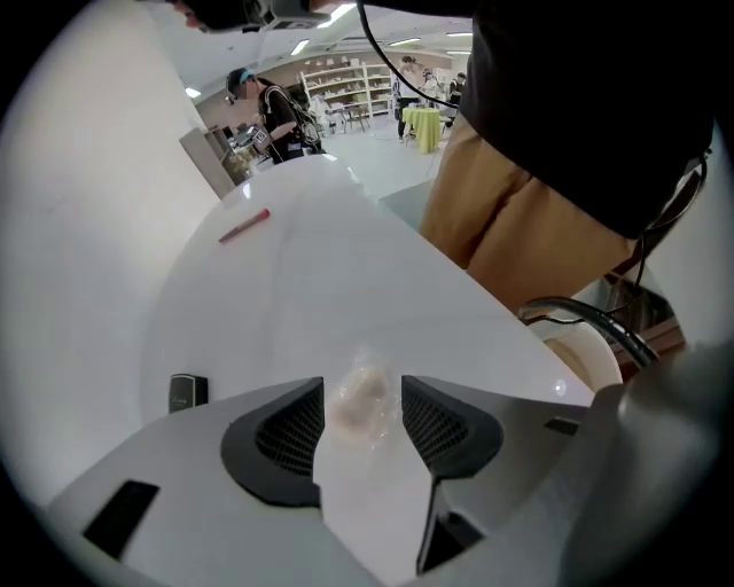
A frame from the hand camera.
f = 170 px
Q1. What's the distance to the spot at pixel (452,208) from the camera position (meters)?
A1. approx. 0.50 meters

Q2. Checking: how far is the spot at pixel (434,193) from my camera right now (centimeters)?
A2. approx. 54 centimeters

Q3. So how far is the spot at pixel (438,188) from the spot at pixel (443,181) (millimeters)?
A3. approx. 31 millimeters

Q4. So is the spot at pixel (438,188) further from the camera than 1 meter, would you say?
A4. nope

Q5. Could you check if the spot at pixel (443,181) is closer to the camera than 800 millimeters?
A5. yep

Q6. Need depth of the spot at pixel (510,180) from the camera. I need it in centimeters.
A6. approx. 31 centimeters

